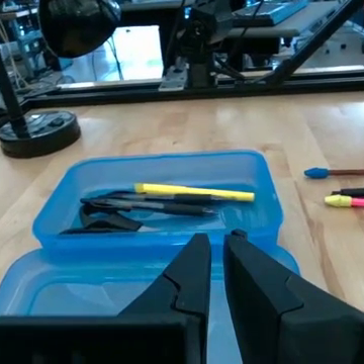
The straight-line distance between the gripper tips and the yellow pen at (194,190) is 242 mm.
